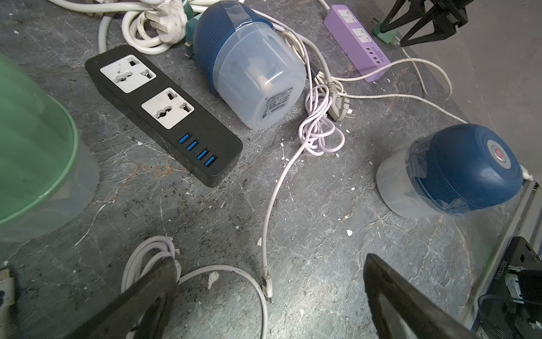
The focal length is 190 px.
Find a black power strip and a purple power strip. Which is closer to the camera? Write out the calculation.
Black power strip: at (130, 81), depth: about 17.8 cm
Purple power strip: at (358, 45), depth: about 35.6 cm
Depths: 17.8 < 35.6
Closer: black power strip
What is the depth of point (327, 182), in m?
0.24
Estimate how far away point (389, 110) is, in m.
0.35
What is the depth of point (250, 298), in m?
0.17
